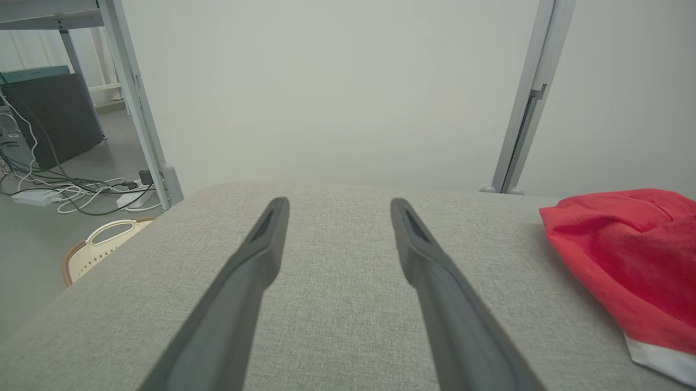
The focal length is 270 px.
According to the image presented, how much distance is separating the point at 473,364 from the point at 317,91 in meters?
0.68

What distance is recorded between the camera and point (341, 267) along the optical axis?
0.880 ft

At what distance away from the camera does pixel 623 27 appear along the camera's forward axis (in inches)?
20.02

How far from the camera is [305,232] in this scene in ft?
1.05

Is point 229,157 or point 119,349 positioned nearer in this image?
point 119,349

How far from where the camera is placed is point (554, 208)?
28.4 cm

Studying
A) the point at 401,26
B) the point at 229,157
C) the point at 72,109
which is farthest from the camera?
the point at 72,109

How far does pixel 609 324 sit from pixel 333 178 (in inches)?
25.11

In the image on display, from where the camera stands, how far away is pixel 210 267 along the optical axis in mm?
273

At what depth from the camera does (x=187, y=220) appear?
0.37m

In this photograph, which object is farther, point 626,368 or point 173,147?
point 173,147

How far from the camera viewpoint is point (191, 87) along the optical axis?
71.4 centimetres

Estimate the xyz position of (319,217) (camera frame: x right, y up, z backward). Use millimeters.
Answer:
(-40, -39, -351)

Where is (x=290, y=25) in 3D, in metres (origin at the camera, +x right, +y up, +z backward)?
(-0.138, 0.379, -0.608)

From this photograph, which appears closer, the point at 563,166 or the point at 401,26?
the point at 401,26

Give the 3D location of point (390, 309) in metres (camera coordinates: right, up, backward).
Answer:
(0.034, -0.103, -0.225)

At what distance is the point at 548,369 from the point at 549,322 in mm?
42

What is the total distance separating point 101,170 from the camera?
136.1cm

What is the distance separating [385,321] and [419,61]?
56.9 centimetres

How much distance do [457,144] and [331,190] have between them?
0.40 meters

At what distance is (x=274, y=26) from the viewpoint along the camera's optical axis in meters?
0.61

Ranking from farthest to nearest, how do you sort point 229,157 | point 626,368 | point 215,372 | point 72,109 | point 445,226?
point 72,109
point 229,157
point 445,226
point 626,368
point 215,372

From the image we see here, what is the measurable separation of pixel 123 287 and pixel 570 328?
405mm
